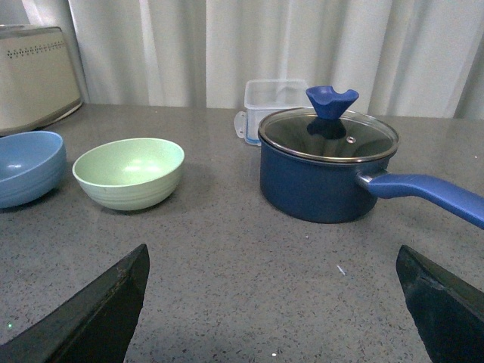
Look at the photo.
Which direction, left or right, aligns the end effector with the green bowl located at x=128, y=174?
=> left
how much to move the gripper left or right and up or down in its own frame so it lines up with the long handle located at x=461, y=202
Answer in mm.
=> 163 to the right, then 58 down
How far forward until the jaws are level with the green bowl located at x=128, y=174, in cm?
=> 30.6
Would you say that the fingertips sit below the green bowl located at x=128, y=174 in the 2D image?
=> yes
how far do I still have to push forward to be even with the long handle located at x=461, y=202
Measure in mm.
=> 120
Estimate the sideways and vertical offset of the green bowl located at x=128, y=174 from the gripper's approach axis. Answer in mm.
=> 172 to the left, then 134 down
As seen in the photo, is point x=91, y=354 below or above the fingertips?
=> below
